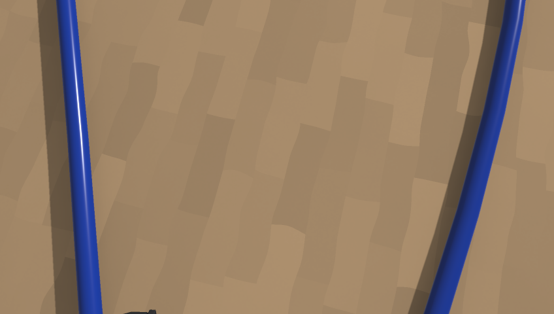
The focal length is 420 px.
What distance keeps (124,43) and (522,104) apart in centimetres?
14.5

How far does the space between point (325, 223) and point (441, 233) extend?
0.038 meters

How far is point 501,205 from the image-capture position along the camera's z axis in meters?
0.140

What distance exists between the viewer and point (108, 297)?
0.134m

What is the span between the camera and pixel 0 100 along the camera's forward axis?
0.504 feet

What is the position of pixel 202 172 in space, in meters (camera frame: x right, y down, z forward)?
(-0.025, 0.005, 0.145)

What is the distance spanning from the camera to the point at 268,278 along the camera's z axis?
135 millimetres

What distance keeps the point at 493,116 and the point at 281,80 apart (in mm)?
73

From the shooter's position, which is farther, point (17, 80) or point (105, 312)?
point (17, 80)

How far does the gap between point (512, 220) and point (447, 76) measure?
53 millimetres

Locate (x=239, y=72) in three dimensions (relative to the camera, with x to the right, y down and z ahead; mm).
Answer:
(-14, -31, 154)

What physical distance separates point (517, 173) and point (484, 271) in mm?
35

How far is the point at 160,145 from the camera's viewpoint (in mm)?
148

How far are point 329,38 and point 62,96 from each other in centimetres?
10.0

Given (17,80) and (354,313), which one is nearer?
(354,313)

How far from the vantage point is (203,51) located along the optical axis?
0.157 m

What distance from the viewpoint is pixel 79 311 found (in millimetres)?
128

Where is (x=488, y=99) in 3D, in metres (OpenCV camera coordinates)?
(0.072, -0.019, 0.144)

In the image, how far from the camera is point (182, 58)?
0.513 ft

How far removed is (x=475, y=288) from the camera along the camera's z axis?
133 mm
